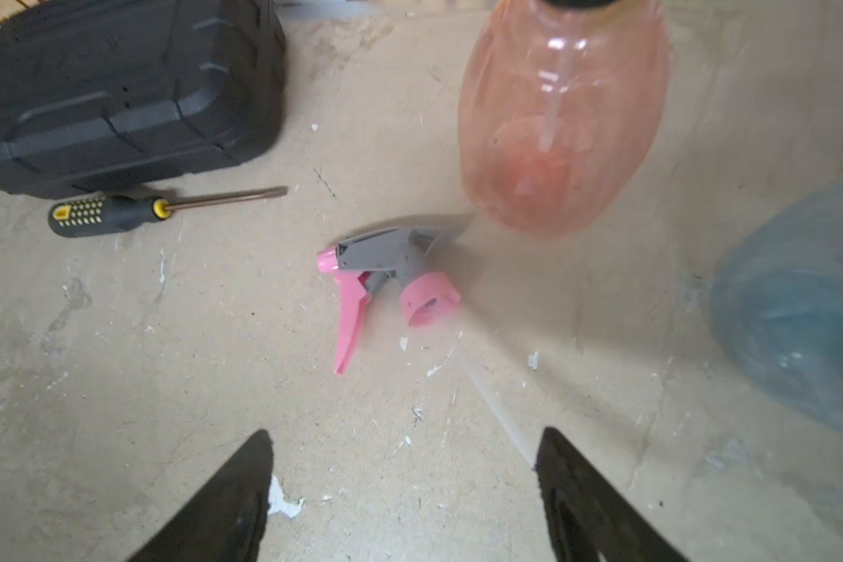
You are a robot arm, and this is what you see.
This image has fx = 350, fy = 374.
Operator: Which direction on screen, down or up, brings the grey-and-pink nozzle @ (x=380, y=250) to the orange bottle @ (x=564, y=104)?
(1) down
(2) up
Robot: (2)
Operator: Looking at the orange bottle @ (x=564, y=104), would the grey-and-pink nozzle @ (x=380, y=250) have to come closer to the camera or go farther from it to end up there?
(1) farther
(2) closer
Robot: (2)
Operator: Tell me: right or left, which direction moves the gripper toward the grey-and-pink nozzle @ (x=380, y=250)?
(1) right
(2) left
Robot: (2)
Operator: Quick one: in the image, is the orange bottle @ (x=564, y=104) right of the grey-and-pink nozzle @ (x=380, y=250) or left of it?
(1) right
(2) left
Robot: (1)
